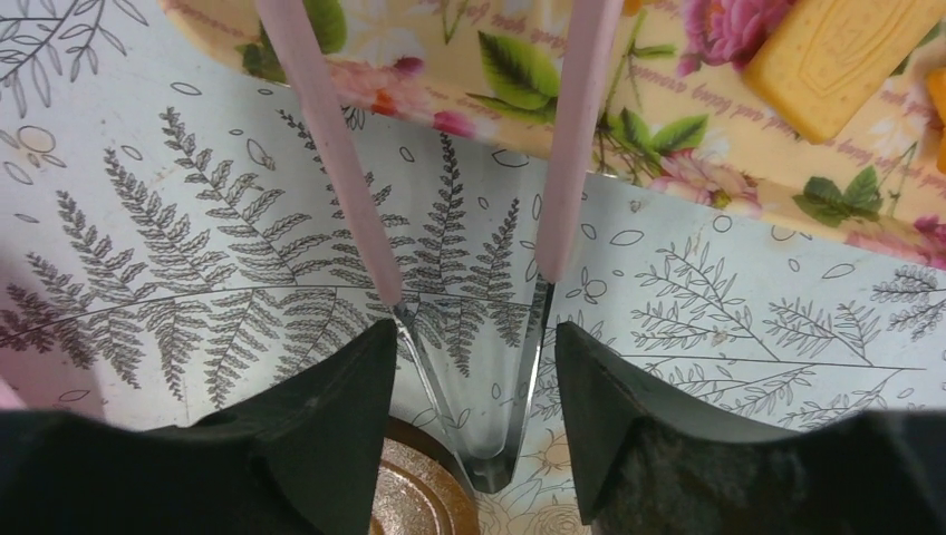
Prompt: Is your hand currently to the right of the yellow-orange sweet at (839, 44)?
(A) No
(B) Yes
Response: A

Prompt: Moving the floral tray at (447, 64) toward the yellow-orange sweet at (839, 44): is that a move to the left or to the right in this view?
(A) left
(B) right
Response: B

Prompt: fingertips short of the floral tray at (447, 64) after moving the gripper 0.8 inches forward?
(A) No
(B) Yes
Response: B

